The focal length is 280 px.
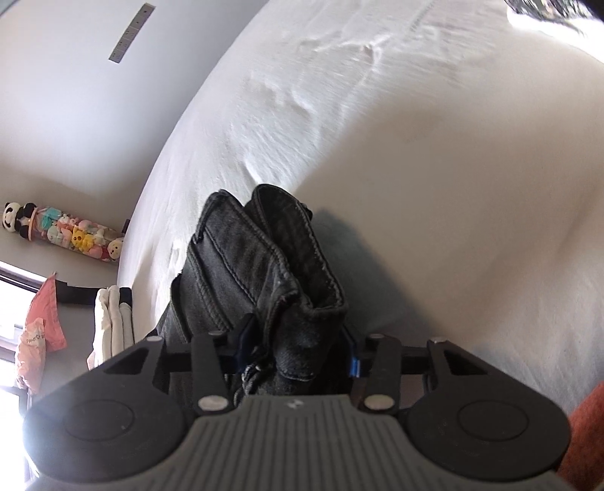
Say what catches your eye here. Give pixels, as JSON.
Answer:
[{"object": "jeans", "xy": [264, 264]}]

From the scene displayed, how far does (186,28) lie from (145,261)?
1566 millimetres

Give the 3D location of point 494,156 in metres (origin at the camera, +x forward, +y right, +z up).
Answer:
(0.149, 0.133, 0.066)

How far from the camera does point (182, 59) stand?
138.0cm

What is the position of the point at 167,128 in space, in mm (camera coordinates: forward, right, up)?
(1666, -892, 865)

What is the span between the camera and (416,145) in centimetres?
19.8

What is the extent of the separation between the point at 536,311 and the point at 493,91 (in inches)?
6.49

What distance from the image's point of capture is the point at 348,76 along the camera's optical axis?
0.28 m

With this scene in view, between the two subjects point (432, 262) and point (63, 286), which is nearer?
point (432, 262)

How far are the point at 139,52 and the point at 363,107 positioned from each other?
1.82m

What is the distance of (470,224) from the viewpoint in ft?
0.51

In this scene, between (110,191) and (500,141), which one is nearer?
(500,141)

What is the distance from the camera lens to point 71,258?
5.568 ft

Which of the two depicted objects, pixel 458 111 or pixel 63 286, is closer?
pixel 458 111

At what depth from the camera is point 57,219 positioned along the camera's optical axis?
1554 millimetres

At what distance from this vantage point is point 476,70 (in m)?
0.17

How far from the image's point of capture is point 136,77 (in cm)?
134.1

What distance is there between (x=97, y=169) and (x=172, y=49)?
990 mm
